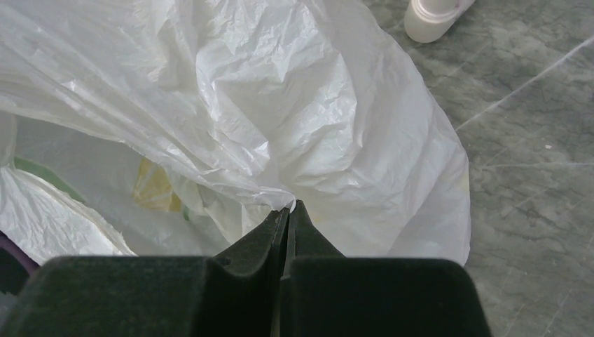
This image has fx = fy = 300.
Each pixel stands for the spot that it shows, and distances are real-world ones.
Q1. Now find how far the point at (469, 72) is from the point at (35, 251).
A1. It's about 0.322 meters.

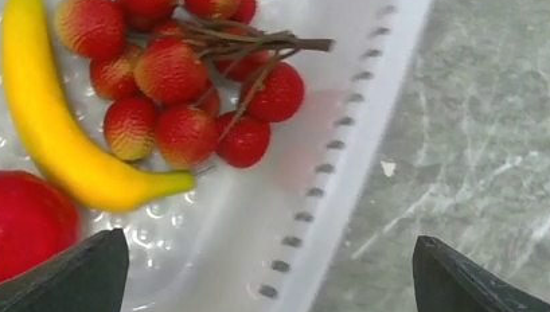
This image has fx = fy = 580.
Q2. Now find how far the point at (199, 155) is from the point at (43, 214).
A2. It's about 0.088 meters.

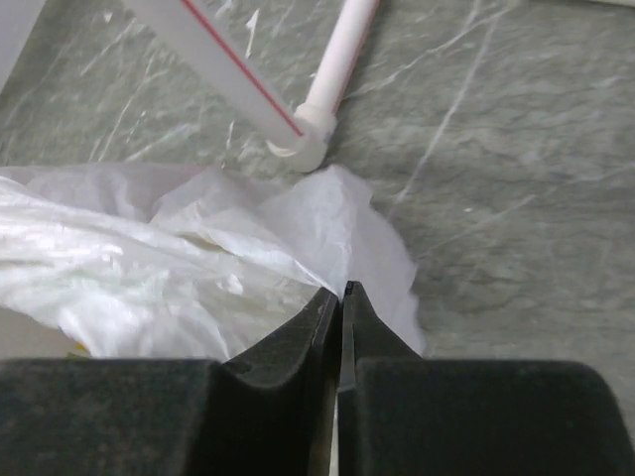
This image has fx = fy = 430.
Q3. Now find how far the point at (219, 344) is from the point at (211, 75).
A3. It's about 0.134 meters.

